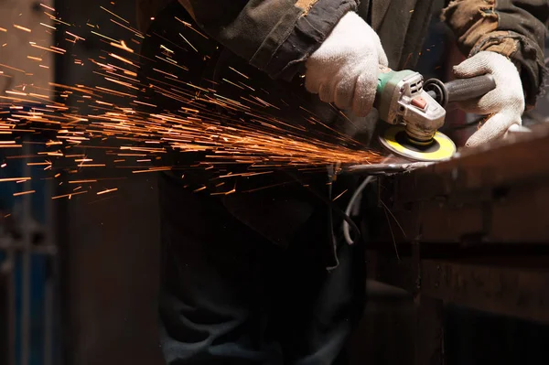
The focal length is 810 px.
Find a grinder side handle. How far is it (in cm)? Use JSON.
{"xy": [459, 89], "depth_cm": 136.1}
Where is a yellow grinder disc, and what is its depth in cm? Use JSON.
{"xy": [416, 148], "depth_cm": 131.0}
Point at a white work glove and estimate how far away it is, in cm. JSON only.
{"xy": [347, 66], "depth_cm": 121.1}
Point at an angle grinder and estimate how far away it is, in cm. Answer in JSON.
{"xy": [421, 111], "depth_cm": 123.3}
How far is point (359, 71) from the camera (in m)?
1.212
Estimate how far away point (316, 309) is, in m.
1.478
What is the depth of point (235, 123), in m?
1.369
